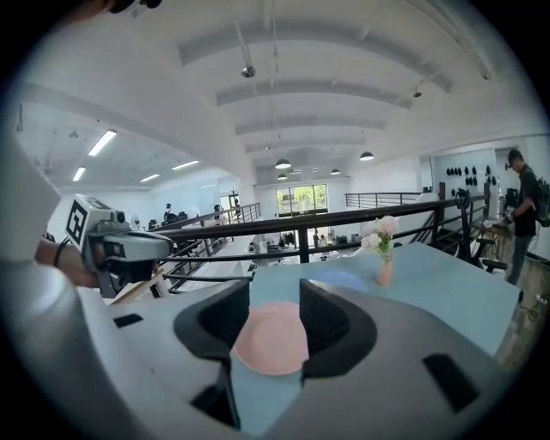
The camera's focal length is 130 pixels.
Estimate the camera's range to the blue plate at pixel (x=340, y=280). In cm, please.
I'd say 50.2 cm.
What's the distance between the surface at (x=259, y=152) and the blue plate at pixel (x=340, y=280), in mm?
Best guess: 5770 mm.
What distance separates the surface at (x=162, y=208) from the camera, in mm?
4765 mm or so.
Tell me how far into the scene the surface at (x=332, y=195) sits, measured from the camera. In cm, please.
It's roughly 663.4 cm from the lens.
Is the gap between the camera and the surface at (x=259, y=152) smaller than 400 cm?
no
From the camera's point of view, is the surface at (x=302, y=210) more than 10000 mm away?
no
